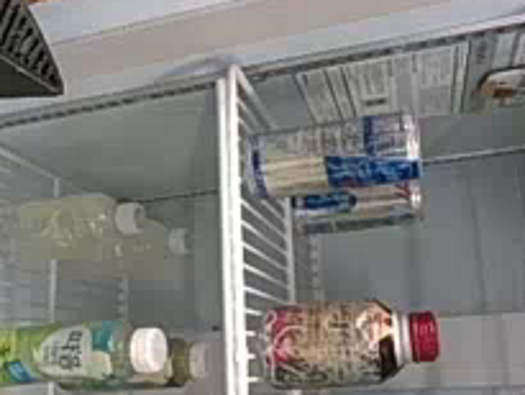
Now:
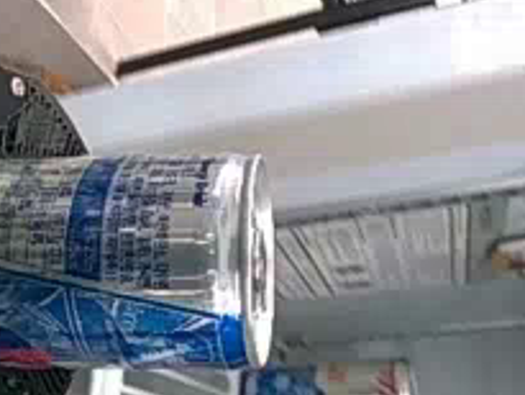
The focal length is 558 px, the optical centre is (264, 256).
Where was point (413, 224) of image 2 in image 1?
[428, 59]
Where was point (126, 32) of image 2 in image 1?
out of view
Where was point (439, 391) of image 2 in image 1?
[437, 207]
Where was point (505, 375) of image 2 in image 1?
[484, 195]
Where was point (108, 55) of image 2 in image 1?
out of view
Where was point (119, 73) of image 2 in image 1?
out of view
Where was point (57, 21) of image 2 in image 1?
out of view
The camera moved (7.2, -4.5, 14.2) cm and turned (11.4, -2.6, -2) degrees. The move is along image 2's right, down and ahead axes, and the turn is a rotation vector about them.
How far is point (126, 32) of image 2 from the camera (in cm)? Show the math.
Same point in image 1: out of view, so can't triangulate
Depth ≈ 140.1 cm
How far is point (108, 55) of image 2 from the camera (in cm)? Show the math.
Same point in image 1: out of view, so can't triangulate
Depth ≈ 130.7 cm
